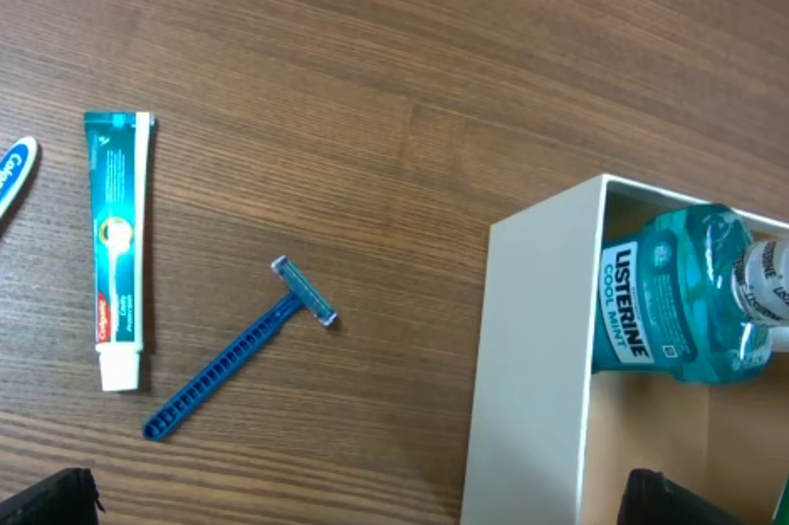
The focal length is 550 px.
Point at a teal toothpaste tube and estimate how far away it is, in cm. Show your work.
Position in the image: (116, 128)
Opposite edges: (119, 111), (119, 389)
Span in the image = 389 - 111 = 278 px
Real span ≈ 14.2 cm
Distance = focal length × real span / span in the image = 550 × 14.2 / 278 = 28.1 cm
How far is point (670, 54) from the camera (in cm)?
40.4
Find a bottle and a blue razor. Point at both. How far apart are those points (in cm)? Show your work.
Bottle: pixel (702, 287), depth ≈ 21.7 cm
Blue razor: pixel (303, 299), depth ≈ 28.9 cm
Offset across the image ≈ 16.8 cm
Depth offset = 28.9 - 21.7 = 7.2 cm
Straight-line distance = √(offset across the image² + depth offset²) = √(16.8² + 7.2²) = 18.3 cm
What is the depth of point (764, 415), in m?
0.336
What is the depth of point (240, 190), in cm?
30.0
